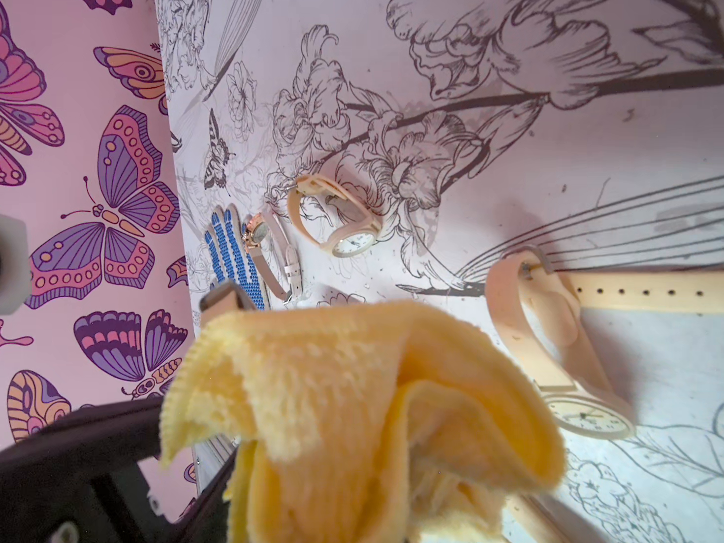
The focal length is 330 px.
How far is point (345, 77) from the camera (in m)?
0.217
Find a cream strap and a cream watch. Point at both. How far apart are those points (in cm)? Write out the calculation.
Cream strap: at (717, 290), depth ≈ 11.3 cm
Cream watch: at (264, 224), depth ≈ 31.3 cm
Gap across the image ≈ 19.5 cm
Depth gap = 31.3 − 11.3 = 20.0 cm
Straight-line distance = √(gap across the image² + depth gap²) = √(19.5² + 20.0²) = 27.9 cm
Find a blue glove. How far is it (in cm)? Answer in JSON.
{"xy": [225, 232], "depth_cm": 38.3}
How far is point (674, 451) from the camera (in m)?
0.130
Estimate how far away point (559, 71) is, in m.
0.135
